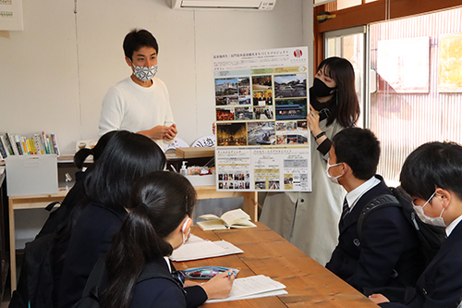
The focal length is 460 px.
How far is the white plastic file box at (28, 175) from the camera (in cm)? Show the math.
Opposite edges: (5, 176), (58, 176)
Actual size ≈ 36.0 cm
Apparent size = 58 − 5 = 53 px
Distance = focal length × actual size ÷ apparent size = 460 × 36.0 ÷ 53 = 312.5 cm
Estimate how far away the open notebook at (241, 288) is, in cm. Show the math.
Opposite edges: (205, 302), (287, 292)
Actual size ≈ 27.1 cm
Apparent size = √((287 − 205)² + (302 − 292)²) = 83 px
Distance = focal length × actual size ÷ apparent size = 460 × 27.1 ÷ 83 = 150.2 cm
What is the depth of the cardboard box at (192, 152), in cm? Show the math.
Opposite edges: (175, 152), (214, 152)
Actual size ≈ 30.6 cm
Apparent size = 214 − 175 = 39 px
Distance = focal length × actual size ÷ apparent size = 460 × 30.6 ÷ 39 = 360.9 cm
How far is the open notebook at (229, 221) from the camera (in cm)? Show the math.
Opposite edges: (196, 222), (250, 218)
Actual size ≈ 28.4 cm
Apparent size = √((250 − 196)² + (222 − 218)²) = 54 px
Distance = focal length × actual size ÷ apparent size = 460 × 28.4 ÷ 54 = 241.9 cm
